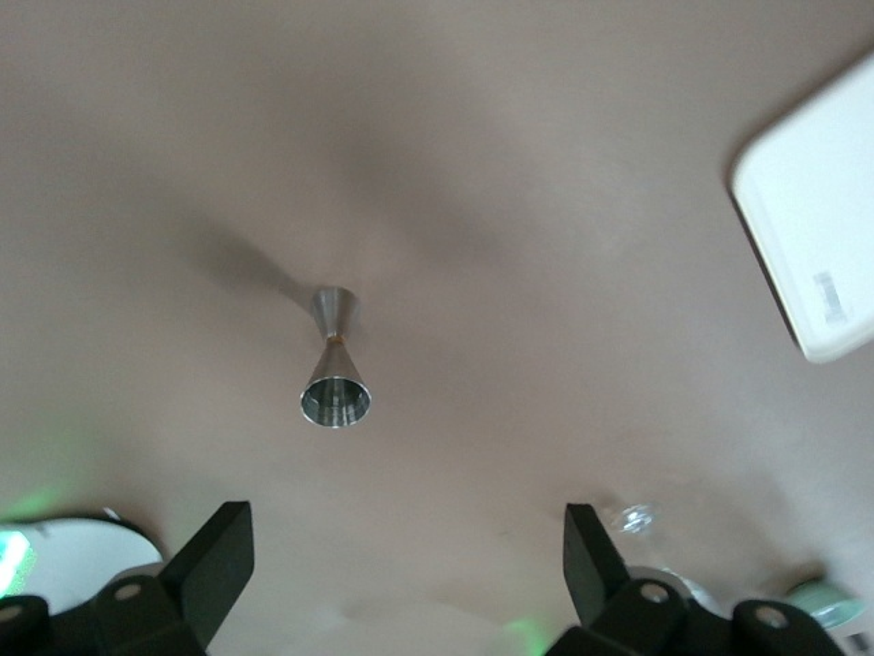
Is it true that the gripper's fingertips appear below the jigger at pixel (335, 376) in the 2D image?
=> yes
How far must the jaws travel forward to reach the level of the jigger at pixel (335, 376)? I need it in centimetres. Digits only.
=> 19.0
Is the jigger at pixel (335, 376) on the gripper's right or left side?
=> left
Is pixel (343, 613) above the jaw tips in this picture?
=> no
